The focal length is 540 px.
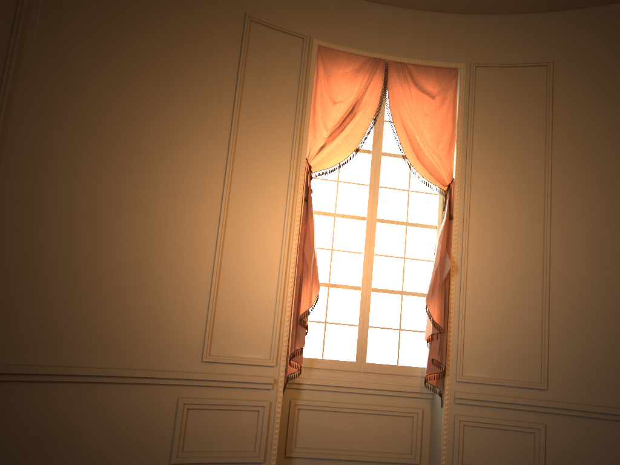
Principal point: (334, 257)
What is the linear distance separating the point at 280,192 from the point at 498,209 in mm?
1854

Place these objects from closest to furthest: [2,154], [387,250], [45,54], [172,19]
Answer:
[2,154], [45,54], [172,19], [387,250]

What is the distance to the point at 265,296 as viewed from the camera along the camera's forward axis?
13.8 ft

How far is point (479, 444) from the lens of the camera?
4253mm

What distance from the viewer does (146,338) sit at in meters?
3.72

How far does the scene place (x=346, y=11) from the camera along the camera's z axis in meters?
4.80

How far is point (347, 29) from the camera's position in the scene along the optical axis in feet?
15.7

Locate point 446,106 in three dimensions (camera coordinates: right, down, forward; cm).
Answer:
(100, -135, 480)

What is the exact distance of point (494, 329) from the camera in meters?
4.39

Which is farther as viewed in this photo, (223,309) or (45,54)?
(223,309)

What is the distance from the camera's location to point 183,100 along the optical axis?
4.04m

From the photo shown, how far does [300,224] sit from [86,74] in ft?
6.07

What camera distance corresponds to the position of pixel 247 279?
416 cm

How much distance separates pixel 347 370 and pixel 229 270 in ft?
4.30

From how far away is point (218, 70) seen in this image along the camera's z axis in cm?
423

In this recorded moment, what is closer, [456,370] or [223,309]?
[223,309]

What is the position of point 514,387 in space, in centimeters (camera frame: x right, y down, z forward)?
(144, 104, 428)

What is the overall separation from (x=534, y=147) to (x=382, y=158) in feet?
4.29

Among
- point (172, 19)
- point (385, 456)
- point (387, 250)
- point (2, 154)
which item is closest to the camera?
point (2, 154)

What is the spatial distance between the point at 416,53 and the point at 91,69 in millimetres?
2745

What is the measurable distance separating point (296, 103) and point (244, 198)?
38.1 inches

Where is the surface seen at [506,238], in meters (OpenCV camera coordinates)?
(1.44, -0.15, 4.51)
